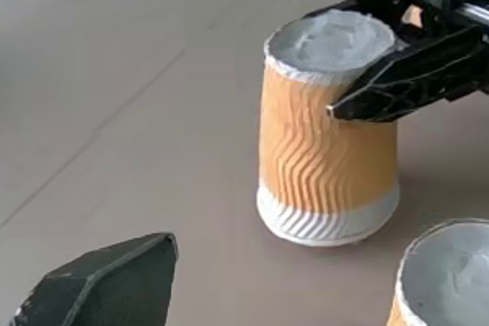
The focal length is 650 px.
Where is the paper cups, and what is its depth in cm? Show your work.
Pixel: (328, 147)
Edge pixels: (327, 12), (327, 246)
Span in the image = 246 - 12 = 234 px
True span ~ 10.4 cm
Depth = focal length * true span / span in the image = 650 * 10.4 / 234 = 28.9 cm
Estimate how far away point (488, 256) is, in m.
0.187
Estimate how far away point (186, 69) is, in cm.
43.1
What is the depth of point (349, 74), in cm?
25.4
